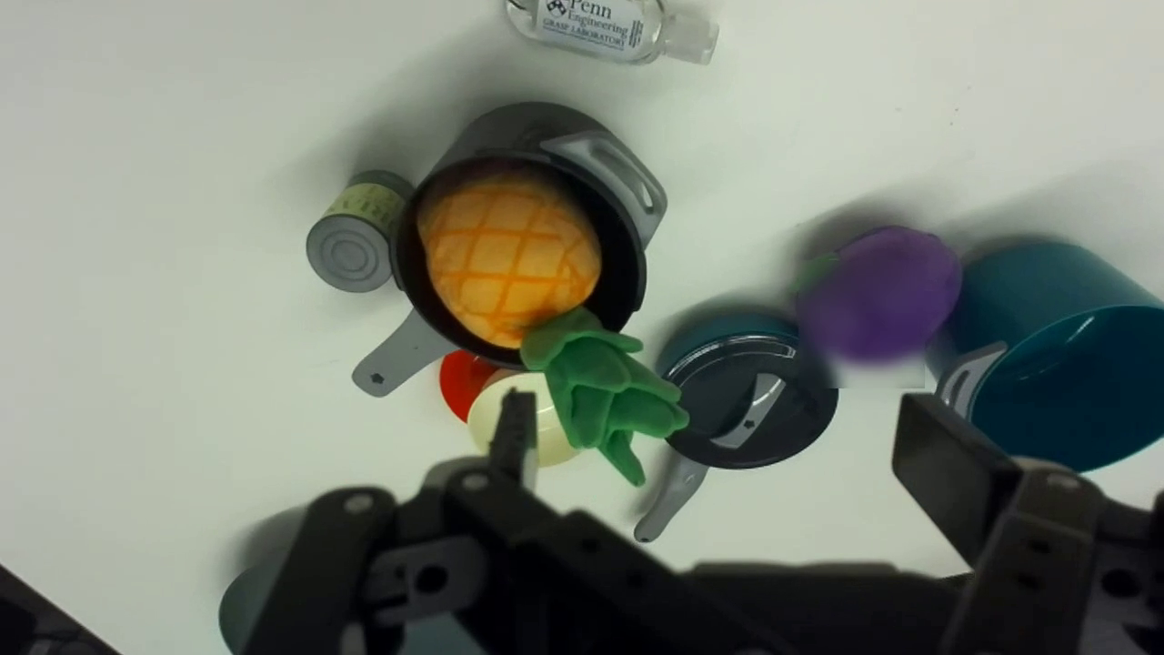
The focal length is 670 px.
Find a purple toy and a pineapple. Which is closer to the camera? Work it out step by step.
Purple toy: at (881, 290), depth ~ 34.0 cm
Pineapple: at (510, 258), depth ~ 28.4 cm
Comparison: 28.4 < 34.0
Answer: pineapple
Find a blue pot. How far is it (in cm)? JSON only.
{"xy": [1045, 282], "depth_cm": 34.2}
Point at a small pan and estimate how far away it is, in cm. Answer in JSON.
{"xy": [747, 401], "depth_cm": 40.2}
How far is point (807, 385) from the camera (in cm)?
40.2
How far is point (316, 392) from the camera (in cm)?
45.8
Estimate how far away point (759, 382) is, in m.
0.40
